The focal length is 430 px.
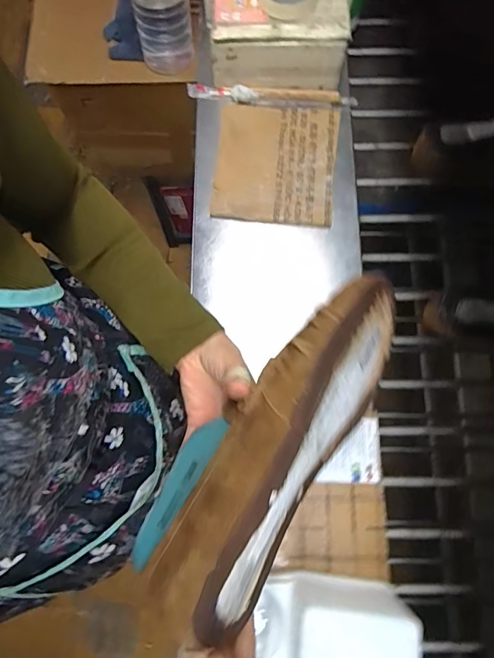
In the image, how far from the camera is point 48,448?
8.78 inches

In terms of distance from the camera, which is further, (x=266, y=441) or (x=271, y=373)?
(x=271, y=373)

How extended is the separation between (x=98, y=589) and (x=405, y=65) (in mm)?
1410

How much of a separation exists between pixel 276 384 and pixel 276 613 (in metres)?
0.304

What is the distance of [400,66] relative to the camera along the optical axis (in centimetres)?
75.7

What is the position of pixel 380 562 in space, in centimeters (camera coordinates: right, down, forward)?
(15.5, 27.0, 49.9)

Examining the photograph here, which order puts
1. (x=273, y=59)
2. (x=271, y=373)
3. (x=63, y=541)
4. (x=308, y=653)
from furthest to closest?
1. (x=273, y=59)
2. (x=308, y=653)
3. (x=63, y=541)
4. (x=271, y=373)

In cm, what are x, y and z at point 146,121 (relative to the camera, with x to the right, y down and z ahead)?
(-20.3, -42.2, 88.1)

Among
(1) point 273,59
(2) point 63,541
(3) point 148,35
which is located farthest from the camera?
(3) point 148,35

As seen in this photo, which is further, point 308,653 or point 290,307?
point 290,307

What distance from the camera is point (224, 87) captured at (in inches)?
26.55

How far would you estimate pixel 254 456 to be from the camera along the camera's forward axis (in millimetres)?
285

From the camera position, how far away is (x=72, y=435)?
0.810 feet

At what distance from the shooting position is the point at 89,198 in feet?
1.284

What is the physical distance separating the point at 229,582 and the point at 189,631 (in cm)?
3.4

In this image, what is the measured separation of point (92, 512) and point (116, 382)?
10.9 cm

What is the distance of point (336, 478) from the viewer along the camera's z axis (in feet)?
1.717

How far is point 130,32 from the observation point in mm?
797

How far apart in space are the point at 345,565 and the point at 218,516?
0.301m

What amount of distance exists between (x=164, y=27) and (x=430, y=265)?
2.512 ft

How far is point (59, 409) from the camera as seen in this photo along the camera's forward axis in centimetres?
22.7

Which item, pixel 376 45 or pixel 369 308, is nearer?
pixel 369 308

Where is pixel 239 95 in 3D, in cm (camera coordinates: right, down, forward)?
(-1.0, -35.5, 65.9)
